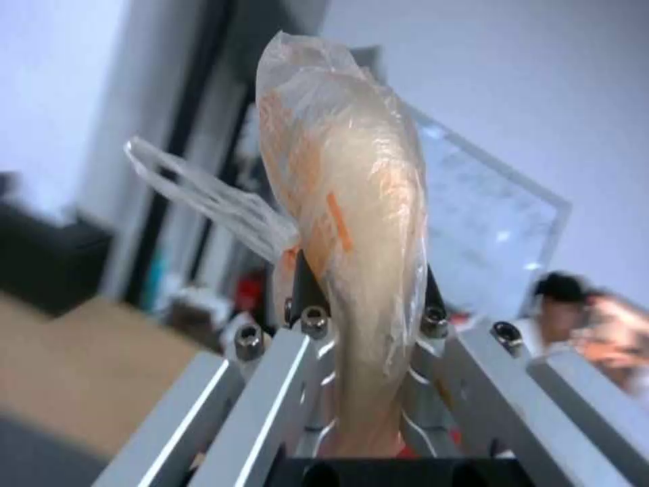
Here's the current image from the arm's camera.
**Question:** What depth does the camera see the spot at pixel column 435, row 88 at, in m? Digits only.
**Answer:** 2.5

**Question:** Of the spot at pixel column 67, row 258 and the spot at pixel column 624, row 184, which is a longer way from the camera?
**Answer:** spot at pixel column 624, row 184

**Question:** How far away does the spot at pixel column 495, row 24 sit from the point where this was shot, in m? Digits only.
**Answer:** 2.4

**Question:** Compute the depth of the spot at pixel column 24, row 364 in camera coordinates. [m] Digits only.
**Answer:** 0.4

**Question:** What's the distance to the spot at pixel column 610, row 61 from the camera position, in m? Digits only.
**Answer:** 2.5

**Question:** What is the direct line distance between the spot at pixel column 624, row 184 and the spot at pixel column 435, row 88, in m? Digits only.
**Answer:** 1.6

